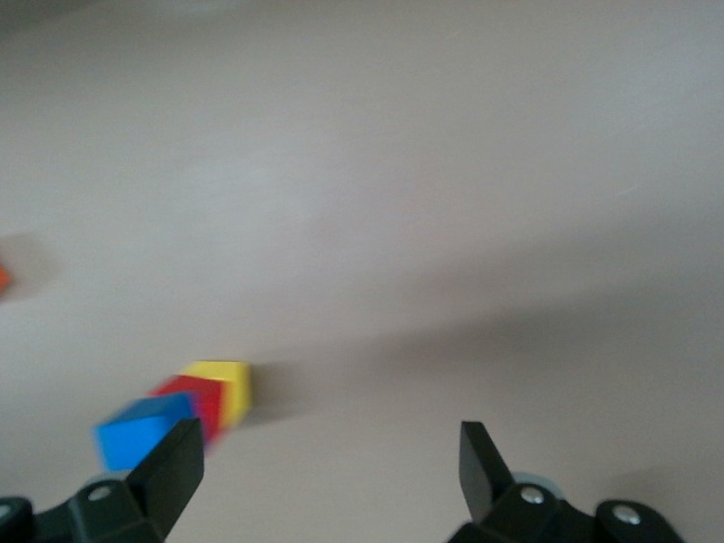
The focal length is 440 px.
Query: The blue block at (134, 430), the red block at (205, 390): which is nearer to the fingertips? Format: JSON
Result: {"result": "blue block"}
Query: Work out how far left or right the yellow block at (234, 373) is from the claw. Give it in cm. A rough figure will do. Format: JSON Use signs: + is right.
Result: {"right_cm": -11}
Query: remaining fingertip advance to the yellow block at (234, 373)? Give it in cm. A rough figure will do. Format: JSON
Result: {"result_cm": 25}
